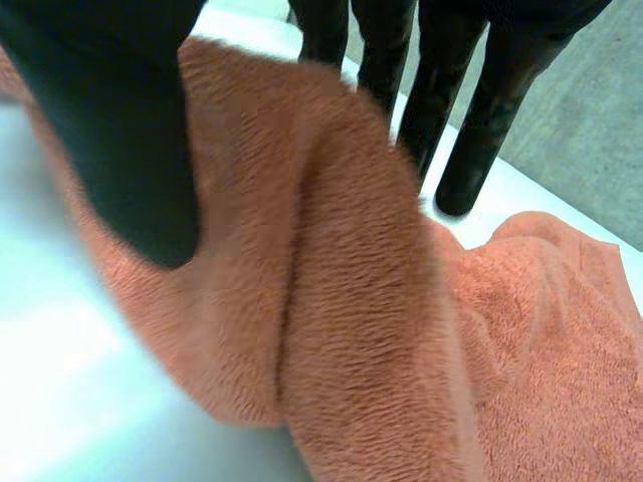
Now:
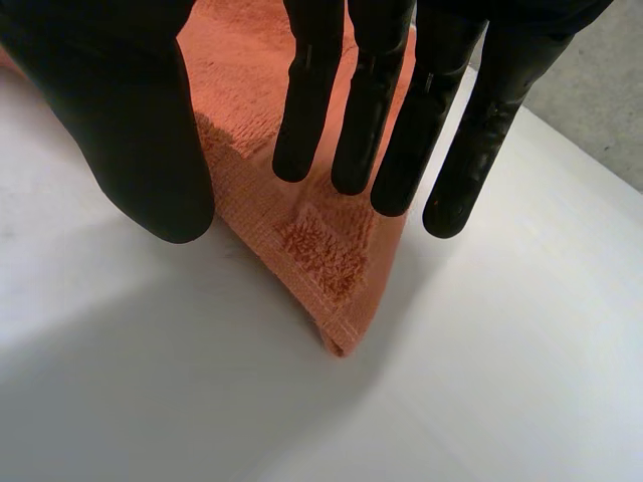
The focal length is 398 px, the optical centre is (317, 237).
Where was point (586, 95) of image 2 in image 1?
out of view
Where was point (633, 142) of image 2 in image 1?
out of view
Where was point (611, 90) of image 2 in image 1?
out of view
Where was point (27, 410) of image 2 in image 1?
out of view
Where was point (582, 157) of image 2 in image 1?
out of view
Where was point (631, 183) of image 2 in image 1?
out of view
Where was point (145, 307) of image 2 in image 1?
out of view
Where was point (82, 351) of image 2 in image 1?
out of view
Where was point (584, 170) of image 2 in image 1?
out of view
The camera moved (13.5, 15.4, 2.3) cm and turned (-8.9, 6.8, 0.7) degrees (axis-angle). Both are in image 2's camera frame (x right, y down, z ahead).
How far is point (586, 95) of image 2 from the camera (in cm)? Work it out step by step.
In image 1: out of view, so can't triangulate
Depth by eye ≈ 50.3 cm
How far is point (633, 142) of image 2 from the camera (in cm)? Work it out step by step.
In image 1: out of view, so can't triangulate
Depth by eye ≈ 49.0 cm
